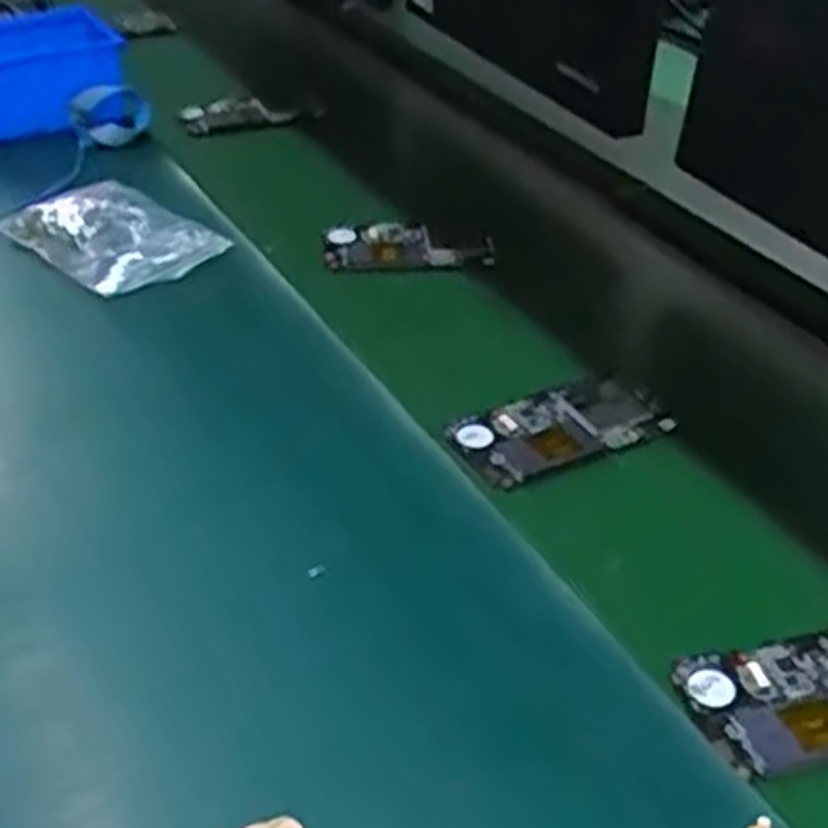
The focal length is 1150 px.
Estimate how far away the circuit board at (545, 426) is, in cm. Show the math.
Endpoints: (463, 460), (651, 396)
True size ≈ 11.5 cm
Size in pixels = √((651 - 463)² + (460 - 396)²) = 199 px
Depth = focal length · true size / size in pixels = 1150 · 11.5 / 199 = 66.5 cm
